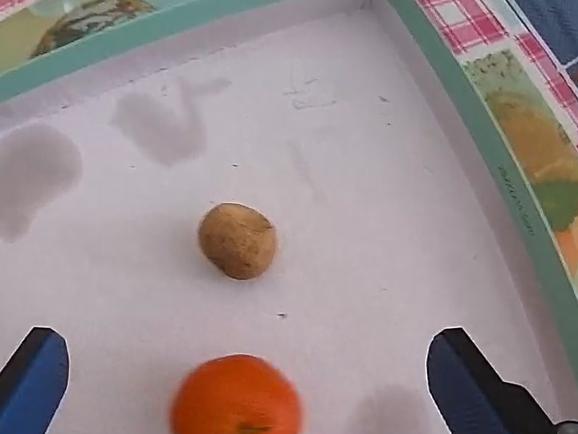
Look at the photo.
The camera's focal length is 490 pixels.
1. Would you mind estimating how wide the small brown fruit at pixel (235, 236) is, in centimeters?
2.6
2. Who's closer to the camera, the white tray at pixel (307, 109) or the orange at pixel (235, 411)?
orange
